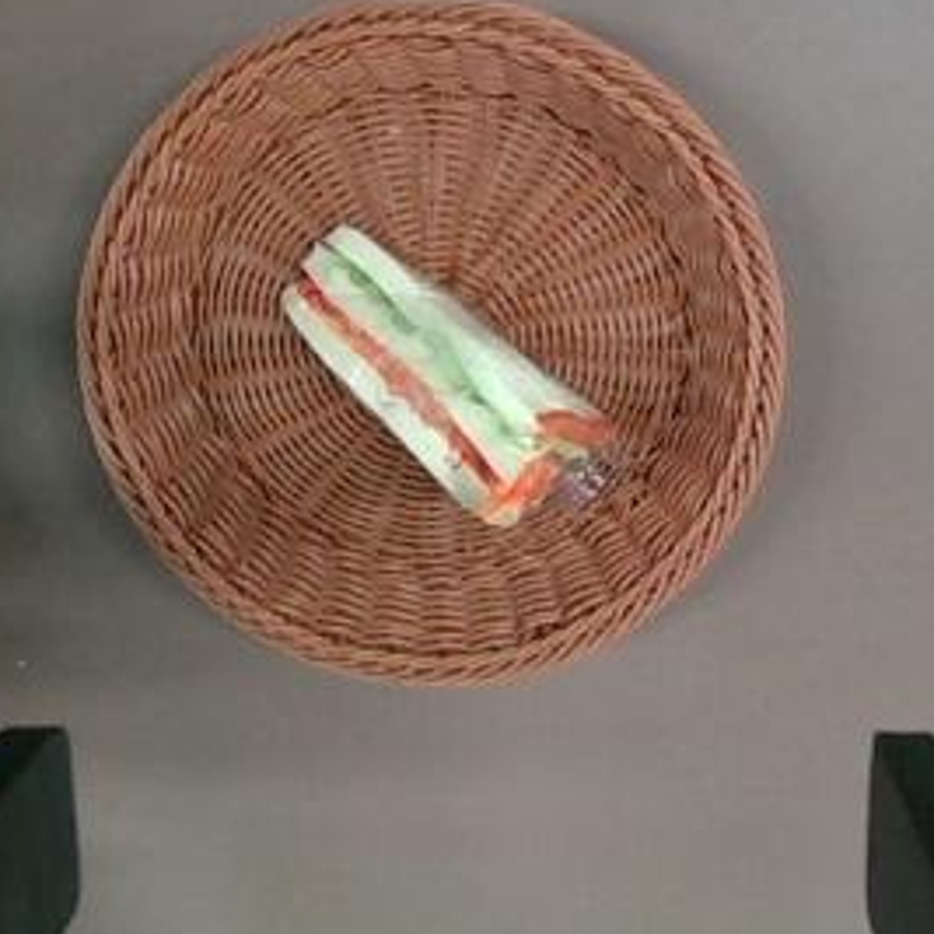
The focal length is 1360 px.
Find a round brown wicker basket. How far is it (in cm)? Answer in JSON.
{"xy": [208, 512], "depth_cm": 59.7}
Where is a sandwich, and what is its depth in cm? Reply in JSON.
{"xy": [446, 376], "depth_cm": 52.3}
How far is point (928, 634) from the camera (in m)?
0.650
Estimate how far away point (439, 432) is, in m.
0.515
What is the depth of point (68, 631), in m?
0.647
